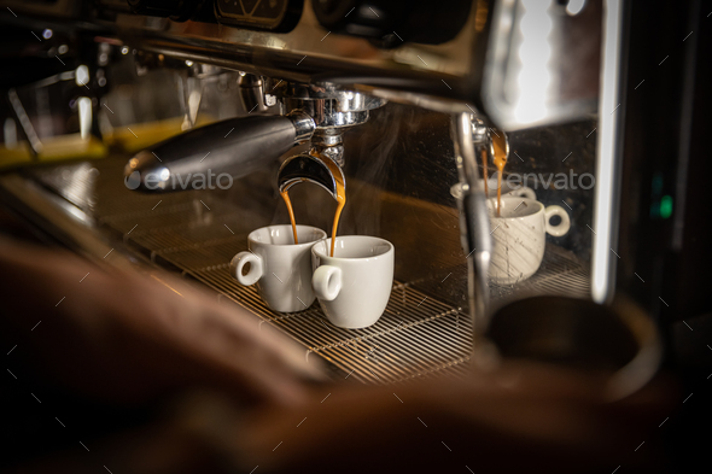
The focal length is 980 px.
1. How do the white espresso cup at (x=279, y=265) and point (x=548, y=27) compare, which is closer to the camera? Tell me briefly.
point (x=548, y=27)
2. Which is nearer to us in this shot, the black portafilter handle at (x=216, y=153) or point (x=394, y=210)? Answer in a sentence.
The black portafilter handle at (x=216, y=153) sits closer.
3. Give the depth of point (x=554, y=88) relative to the camera. [millimeters] Answer in a sentence.
The camera is 461 millimetres from point (x=554, y=88).
4. what depth is point (x=543, y=346) at
[millimeters] Tell me briefly.
Approximately 476 millimetres.
